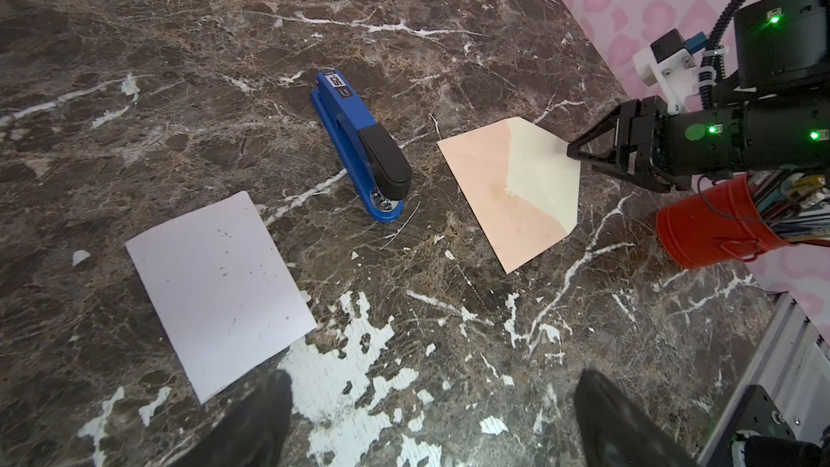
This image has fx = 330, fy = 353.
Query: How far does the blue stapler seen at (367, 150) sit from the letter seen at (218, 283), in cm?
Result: approx. 15 centimetres
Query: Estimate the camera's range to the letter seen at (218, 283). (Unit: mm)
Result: approx. 248 millimetres
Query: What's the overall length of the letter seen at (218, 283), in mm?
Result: approx. 123 millimetres
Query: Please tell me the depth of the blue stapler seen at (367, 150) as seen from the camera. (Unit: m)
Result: approx. 0.29 metres
